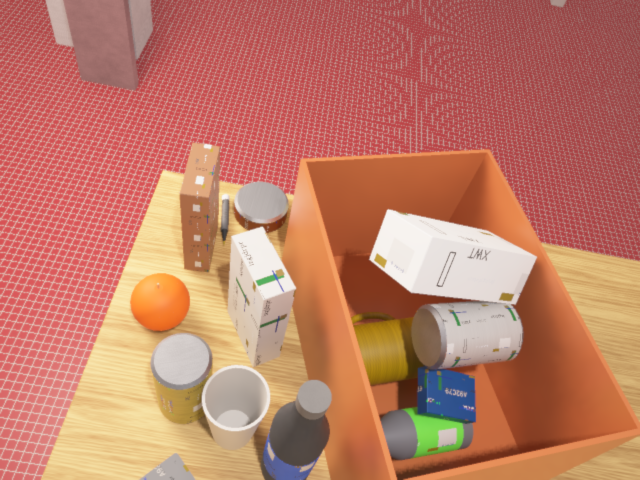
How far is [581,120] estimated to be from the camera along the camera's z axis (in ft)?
8.387

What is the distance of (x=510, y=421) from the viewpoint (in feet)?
2.398

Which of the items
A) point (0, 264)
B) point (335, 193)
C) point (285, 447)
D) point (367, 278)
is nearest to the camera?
point (285, 447)

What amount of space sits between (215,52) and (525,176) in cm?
143.6

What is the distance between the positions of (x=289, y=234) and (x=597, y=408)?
42.8 centimetres

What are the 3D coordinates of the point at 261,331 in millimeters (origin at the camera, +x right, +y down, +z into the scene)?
(-69, 109, 648)

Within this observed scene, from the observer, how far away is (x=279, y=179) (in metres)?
2.030

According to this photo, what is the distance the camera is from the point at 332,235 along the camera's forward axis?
2.644 feet

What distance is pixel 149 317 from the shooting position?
2.268 ft

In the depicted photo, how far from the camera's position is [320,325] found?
0.643 meters

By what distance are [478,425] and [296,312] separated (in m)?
0.287

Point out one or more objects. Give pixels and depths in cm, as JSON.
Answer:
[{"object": "bottle", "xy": [422, 434], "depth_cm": 62.9}]

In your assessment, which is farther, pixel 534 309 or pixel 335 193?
pixel 335 193

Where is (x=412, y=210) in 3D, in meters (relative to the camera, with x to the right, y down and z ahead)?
(0.135, -0.043, 0.800)

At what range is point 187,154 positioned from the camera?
6.658 ft

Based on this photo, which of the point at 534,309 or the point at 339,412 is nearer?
the point at 339,412

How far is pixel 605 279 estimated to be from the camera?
3.024ft

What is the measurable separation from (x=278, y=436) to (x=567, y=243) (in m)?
1.835
